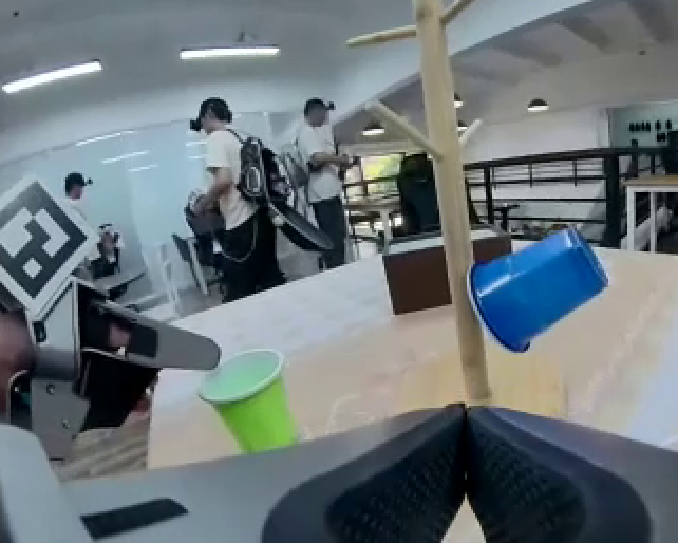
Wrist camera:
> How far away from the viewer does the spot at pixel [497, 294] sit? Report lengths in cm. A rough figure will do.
That's 18 cm.
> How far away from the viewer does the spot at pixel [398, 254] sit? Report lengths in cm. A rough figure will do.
That's 46 cm.
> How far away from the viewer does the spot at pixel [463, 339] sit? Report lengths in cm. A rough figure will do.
That's 24 cm.
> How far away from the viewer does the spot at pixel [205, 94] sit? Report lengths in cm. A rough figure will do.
That's 507 cm.
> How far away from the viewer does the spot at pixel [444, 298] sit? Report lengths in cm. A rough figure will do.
That's 47 cm.
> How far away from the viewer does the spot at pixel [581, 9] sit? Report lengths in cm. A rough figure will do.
That's 162 cm.
